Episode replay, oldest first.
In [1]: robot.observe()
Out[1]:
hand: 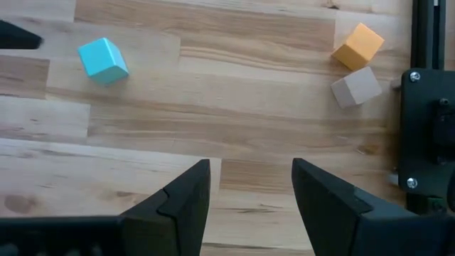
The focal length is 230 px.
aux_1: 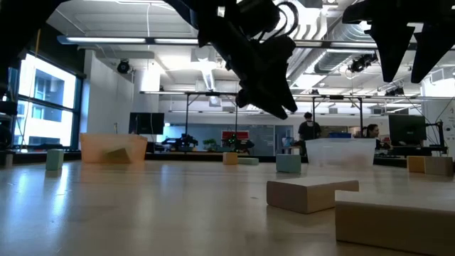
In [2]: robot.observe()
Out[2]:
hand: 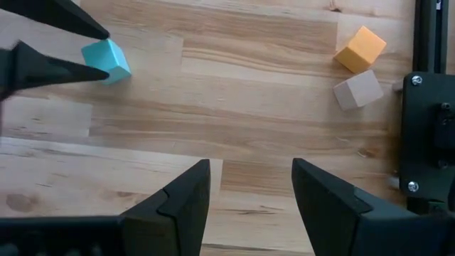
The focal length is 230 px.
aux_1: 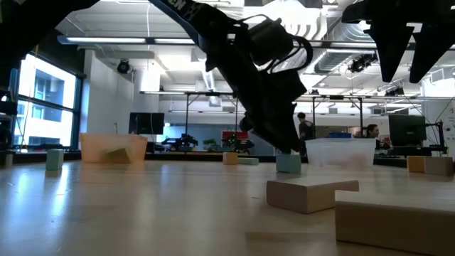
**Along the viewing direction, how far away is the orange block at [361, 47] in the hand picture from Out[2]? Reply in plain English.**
Around 9.0 in.

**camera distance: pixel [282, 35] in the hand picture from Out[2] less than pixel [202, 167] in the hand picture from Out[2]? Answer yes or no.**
no

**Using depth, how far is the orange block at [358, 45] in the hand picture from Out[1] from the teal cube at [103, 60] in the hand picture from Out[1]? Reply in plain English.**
Approximately 9.9 in.

